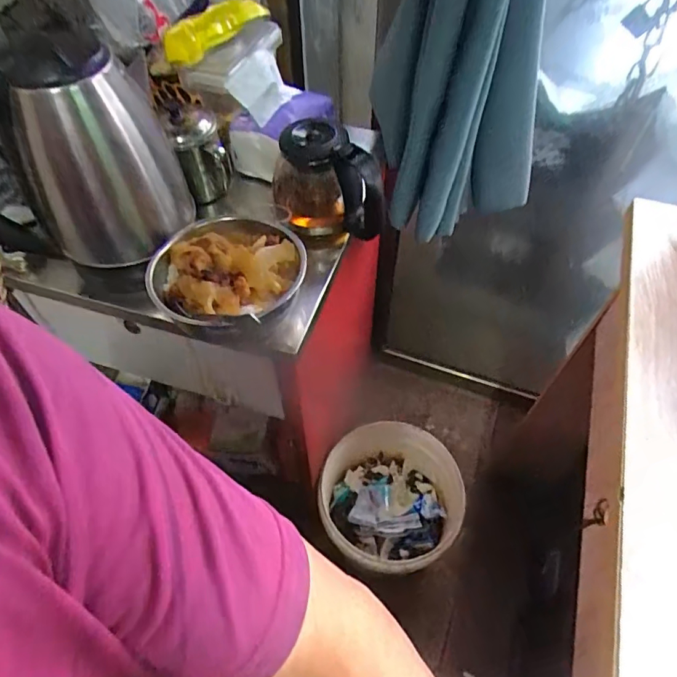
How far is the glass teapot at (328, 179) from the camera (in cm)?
57.2
